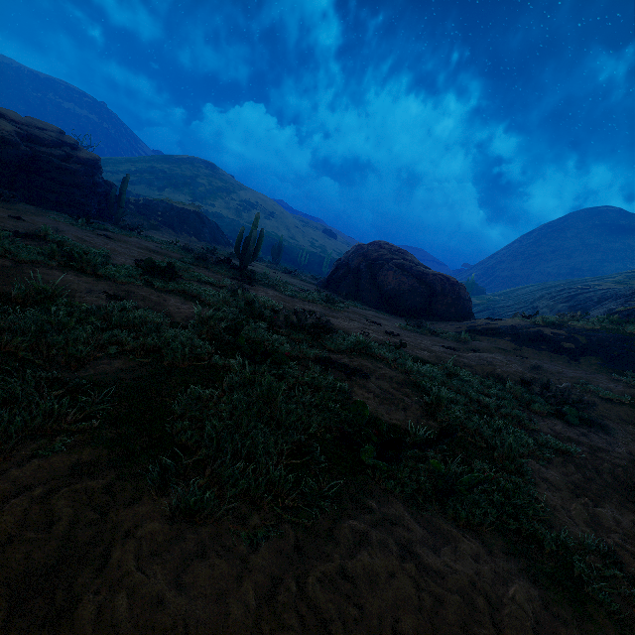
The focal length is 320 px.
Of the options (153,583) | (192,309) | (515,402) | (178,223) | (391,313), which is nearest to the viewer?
(153,583)

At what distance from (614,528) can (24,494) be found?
4.76 meters

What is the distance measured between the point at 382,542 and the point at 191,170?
87.5 meters

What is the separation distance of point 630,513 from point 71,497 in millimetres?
5251

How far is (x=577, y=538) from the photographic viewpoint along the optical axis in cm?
276

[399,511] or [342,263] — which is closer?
[399,511]

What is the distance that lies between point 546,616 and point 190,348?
4.05 metres

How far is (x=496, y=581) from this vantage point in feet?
6.69

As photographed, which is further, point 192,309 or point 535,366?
point 535,366

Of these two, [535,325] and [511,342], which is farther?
[535,325]

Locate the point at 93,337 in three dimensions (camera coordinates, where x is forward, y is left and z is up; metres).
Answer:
(3.38, 2.38, -0.22)

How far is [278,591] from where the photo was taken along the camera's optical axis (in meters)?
1.56

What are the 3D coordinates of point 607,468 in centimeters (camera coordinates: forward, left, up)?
(471, -431, -225)

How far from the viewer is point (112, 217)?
26.3m

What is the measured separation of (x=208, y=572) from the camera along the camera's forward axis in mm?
1531

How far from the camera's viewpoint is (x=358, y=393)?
4562mm

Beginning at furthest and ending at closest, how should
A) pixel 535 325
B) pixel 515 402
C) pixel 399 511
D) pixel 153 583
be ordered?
1. pixel 535 325
2. pixel 515 402
3. pixel 399 511
4. pixel 153 583

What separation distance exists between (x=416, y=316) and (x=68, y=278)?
17024 millimetres

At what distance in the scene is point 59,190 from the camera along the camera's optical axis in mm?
18000

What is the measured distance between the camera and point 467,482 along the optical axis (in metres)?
2.68

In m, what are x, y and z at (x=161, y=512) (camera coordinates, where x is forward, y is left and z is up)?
(1.76, 0.87, -1.08)

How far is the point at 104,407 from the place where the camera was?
233 cm

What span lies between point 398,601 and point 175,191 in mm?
73244
